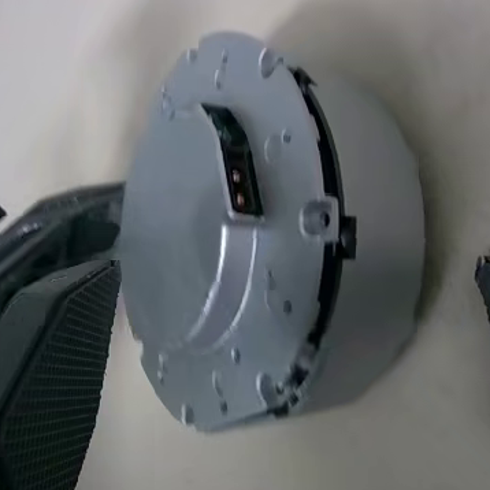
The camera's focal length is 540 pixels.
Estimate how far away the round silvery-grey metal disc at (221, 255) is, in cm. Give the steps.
Actual span ≈ 8.1 cm
Edge pixels: (200, 429), (248, 36)
Span in the image = sqrt((248 - 200)^2 + (429 - 36)^2) = 396 px
Depth = focal length * actual span / span in the image = 540 * 8.1 / 396 = 11.0 cm
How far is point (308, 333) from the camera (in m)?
0.092
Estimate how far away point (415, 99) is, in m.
0.117
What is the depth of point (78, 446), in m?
0.078
